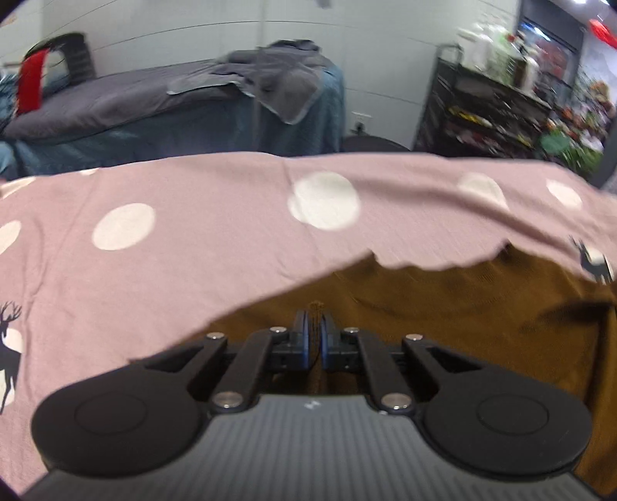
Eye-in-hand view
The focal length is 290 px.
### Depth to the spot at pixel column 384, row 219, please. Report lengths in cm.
24.7 cm.

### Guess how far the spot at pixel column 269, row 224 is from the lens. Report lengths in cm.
23.8 cm.

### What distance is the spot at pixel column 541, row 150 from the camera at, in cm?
63.7 cm.

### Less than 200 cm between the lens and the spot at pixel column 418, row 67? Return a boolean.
True

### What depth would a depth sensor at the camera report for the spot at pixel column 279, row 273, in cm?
20.2 cm.

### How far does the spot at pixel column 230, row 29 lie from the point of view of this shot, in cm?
96.3 cm.

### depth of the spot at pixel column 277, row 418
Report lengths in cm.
5.6 cm.

